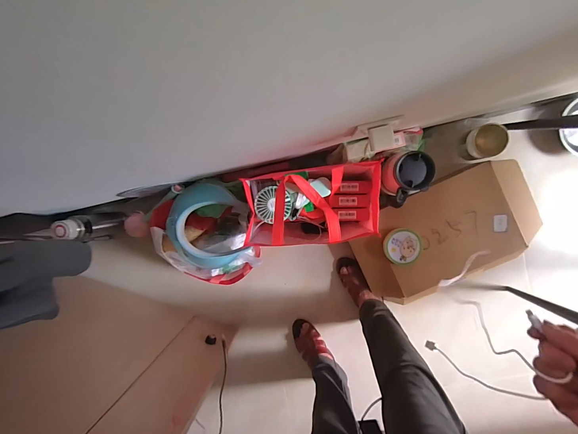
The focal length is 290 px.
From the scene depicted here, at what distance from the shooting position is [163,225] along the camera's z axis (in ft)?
2.58

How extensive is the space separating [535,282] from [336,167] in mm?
740

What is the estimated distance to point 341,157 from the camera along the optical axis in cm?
71.4

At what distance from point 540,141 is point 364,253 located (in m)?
0.59

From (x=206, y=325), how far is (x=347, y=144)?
2.187 ft

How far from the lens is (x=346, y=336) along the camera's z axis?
88.9cm

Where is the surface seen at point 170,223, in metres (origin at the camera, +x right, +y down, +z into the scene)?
(-0.310, 0.017, 0.765)

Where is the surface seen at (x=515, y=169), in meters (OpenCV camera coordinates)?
(0.610, -0.129, 0.786)

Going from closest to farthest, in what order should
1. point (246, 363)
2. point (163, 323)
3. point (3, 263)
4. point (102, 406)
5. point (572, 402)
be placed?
point (572, 402) < point (3, 263) < point (102, 406) < point (163, 323) < point (246, 363)

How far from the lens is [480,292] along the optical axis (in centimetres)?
92.4

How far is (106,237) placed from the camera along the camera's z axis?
91.2 cm

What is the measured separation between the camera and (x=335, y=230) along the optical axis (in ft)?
1.98

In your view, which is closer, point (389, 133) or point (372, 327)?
point (389, 133)

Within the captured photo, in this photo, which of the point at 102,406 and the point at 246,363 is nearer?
the point at 102,406

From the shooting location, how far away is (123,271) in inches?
39.65

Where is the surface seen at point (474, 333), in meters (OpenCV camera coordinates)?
(0.593, 0.372, 0.934)

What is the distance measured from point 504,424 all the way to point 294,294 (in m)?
0.85

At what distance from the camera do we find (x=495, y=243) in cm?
78.2

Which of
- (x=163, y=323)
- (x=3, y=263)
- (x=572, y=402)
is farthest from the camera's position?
(x=163, y=323)

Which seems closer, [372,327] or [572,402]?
[572,402]

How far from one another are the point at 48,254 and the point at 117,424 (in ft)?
1.16

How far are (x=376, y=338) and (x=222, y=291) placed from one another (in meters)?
0.47

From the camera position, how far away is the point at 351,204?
0.74 metres
